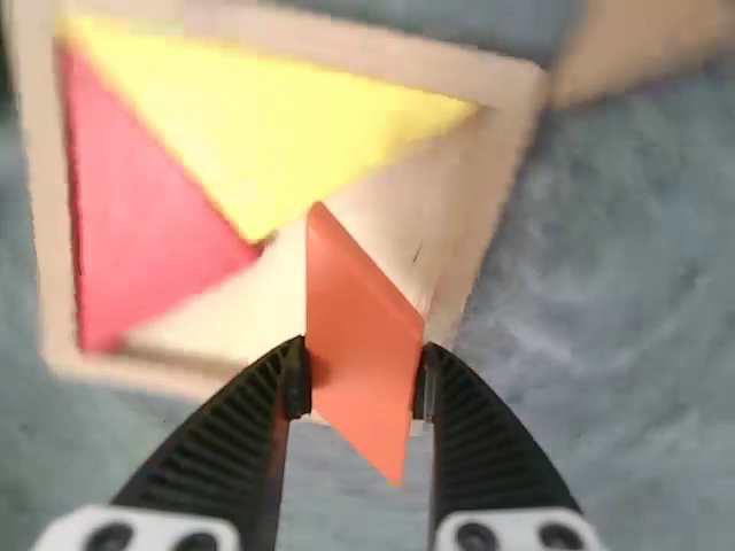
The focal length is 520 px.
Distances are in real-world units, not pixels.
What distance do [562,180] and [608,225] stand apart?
21 mm

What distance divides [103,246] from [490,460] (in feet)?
0.395

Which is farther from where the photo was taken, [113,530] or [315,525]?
[315,525]

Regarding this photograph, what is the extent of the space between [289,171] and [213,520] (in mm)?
87

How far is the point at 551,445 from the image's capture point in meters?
0.196

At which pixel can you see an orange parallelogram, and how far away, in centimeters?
(358, 333), 11.8 centimeters

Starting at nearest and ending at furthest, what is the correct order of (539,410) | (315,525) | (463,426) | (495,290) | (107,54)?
(463,426) < (107,54) < (495,290) < (539,410) < (315,525)

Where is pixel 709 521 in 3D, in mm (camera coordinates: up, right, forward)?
(-105, 144, 215)

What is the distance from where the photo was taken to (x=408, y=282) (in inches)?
6.23

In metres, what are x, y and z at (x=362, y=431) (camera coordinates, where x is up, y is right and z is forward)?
(-0.042, 0.000, 0.134)

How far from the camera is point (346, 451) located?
0.661 feet

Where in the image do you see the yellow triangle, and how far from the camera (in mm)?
[264,149], 135 mm

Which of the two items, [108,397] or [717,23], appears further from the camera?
[108,397]

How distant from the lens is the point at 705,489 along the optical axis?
8.08 inches

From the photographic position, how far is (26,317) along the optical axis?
174 millimetres

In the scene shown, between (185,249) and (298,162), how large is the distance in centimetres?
4.2

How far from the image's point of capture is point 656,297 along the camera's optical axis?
0.162 meters

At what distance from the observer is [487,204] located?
14.0 centimetres

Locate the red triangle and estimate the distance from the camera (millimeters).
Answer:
(138, 241), 149 millimeters

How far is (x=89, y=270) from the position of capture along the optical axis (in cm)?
15.4
